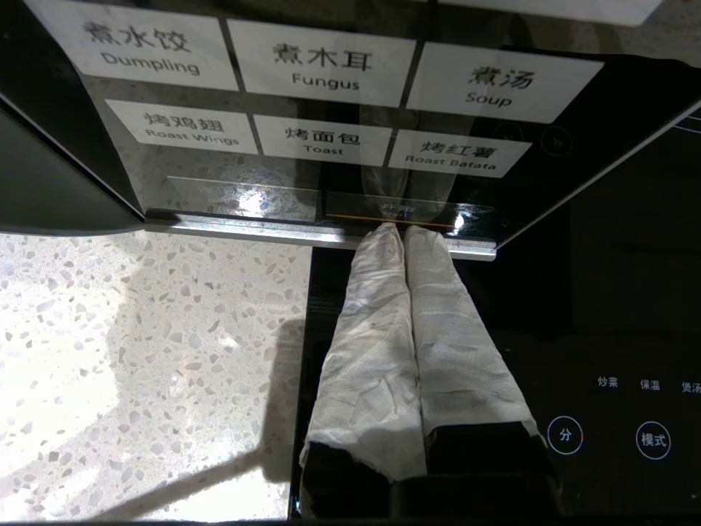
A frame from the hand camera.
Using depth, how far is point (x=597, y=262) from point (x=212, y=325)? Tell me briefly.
About 5.6 inches, straight-line.

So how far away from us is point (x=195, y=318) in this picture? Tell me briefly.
The depth is 6.6 inches.

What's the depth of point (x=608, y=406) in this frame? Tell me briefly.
Its depth is about 6.4 inches.

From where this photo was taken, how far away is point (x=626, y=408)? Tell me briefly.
About 6.4 inches.

